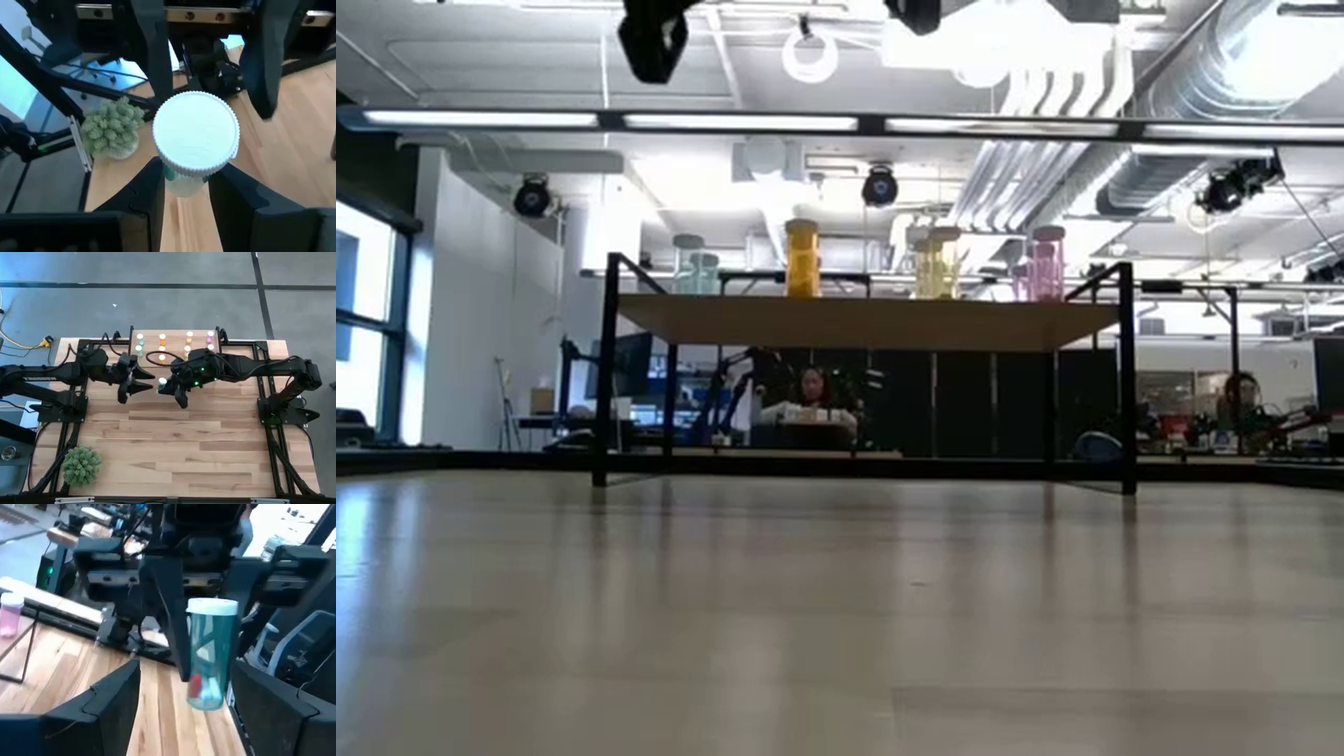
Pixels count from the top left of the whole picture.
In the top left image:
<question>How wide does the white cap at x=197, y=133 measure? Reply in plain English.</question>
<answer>About 2.6 centimeters.</answer>
